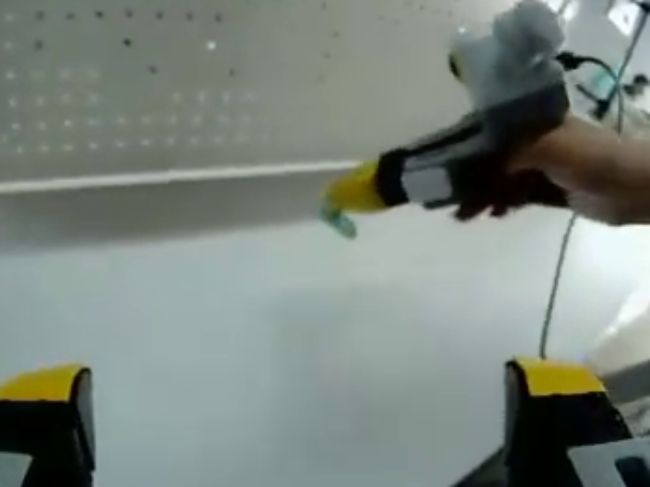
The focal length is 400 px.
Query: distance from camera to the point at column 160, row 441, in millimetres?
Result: 226 millimetres
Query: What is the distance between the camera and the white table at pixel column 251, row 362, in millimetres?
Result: 293 millimetres
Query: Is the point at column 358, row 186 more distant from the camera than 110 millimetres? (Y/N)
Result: Y
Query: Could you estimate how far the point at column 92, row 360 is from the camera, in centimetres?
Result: 24.5 centimetres
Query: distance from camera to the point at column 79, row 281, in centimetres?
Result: 28.2 centimetres
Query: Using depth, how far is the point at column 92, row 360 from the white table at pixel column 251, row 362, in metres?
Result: 0.120 metres
